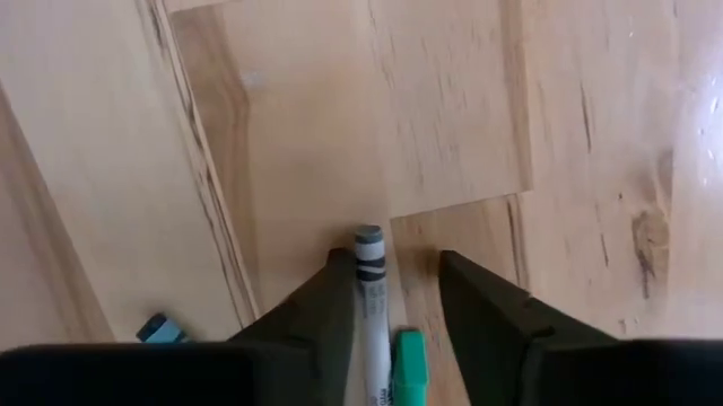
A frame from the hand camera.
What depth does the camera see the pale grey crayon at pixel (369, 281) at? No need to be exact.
10 cm

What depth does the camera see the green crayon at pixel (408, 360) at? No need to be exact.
11 cm

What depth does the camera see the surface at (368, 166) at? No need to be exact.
10 cm

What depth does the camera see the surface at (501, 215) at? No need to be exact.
10 cm

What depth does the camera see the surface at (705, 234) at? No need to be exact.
11 cm

